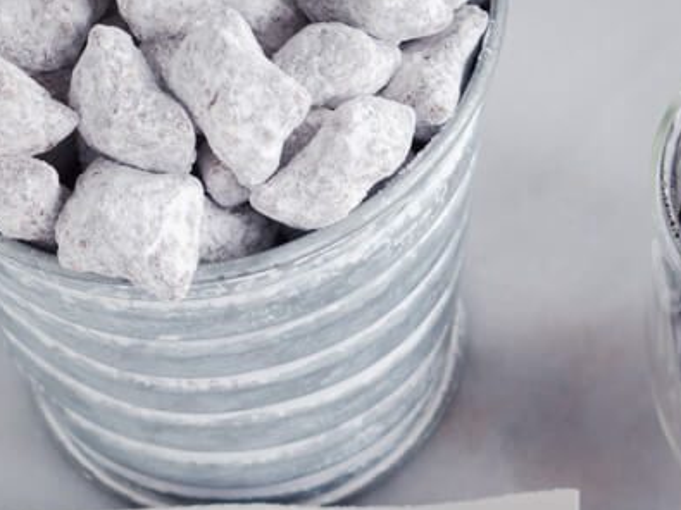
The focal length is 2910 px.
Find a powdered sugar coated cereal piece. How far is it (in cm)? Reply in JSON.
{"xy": [235, 93], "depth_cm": 48.3}
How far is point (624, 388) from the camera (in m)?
0.606
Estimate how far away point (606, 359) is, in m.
0.609
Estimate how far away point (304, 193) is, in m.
0.492
